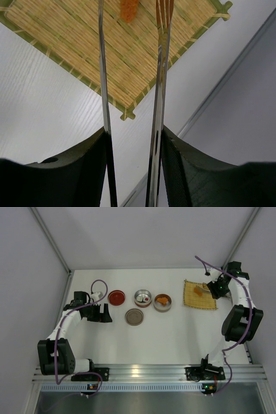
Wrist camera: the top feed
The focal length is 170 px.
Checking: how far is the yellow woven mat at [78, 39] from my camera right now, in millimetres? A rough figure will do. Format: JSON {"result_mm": 225}
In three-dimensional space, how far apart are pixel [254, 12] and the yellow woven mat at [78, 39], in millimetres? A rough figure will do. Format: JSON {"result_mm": 272}
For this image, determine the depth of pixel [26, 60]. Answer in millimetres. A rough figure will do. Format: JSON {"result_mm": 227}
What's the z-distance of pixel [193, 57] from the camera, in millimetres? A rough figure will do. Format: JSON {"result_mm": 272}
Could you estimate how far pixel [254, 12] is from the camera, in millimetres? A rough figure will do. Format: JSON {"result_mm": 263}
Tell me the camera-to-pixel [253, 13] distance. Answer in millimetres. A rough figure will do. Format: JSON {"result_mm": 264}
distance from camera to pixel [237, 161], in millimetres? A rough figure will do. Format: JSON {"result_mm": 252}
